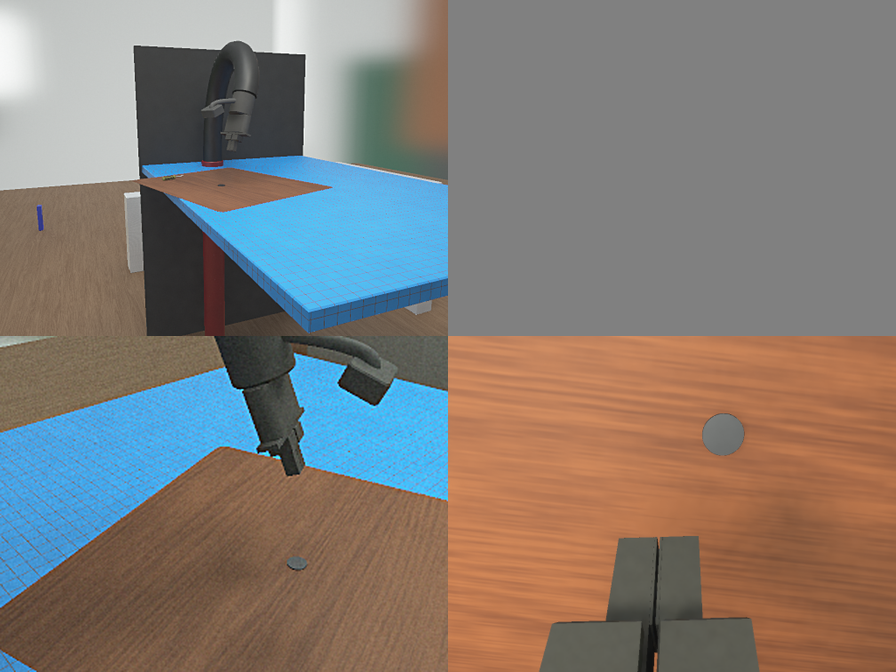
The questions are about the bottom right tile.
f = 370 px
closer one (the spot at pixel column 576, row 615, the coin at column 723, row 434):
coin at column 723, row 434
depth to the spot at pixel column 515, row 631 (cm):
27
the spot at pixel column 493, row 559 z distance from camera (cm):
25
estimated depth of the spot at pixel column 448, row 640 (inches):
11
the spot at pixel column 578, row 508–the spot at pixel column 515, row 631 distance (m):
0.11
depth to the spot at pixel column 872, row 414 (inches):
8
